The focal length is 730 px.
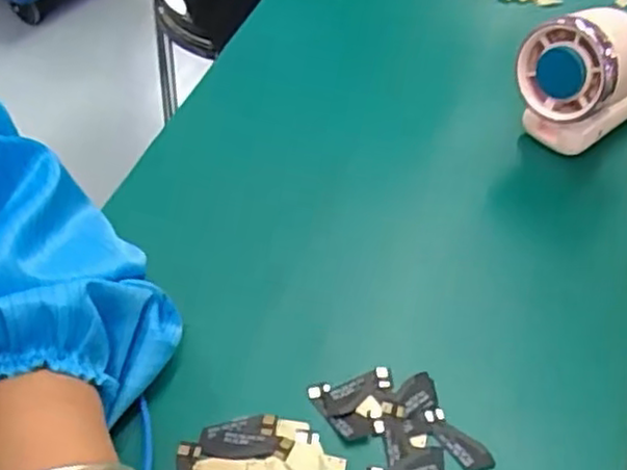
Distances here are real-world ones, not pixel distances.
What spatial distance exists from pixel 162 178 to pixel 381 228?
0.663 ft

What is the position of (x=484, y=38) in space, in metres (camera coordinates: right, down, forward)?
(0.134, -0.154, 0.576)

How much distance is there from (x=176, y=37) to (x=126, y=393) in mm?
811

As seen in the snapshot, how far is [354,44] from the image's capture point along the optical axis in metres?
0.628

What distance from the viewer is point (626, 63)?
1.401 ft

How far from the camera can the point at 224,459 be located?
32.0 centimetres

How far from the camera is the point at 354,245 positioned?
637 mm

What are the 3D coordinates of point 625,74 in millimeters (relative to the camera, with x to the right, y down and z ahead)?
(182, -94, 429)

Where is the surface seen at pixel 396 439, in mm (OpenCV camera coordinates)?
(37, 92, 328)

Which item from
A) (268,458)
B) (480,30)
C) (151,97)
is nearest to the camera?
(268,458)

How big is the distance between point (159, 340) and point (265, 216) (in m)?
0.325

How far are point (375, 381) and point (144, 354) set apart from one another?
109 mm

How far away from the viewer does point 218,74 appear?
0.601 meters

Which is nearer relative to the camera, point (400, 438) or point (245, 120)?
point (400, 438)

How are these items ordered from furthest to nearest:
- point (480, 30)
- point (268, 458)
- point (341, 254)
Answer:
point (341, 254) > point (480, 30) > point (268, 458)

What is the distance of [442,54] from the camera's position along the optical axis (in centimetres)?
60.1

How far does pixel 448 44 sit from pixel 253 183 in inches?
7.91

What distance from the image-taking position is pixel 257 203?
25.23 inches

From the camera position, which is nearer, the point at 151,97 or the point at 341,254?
the point at 341,254

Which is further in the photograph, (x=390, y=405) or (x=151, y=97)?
(x=151, y=97)

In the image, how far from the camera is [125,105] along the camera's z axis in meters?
1.941

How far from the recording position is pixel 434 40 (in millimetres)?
600

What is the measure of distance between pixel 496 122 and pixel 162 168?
0.295 m
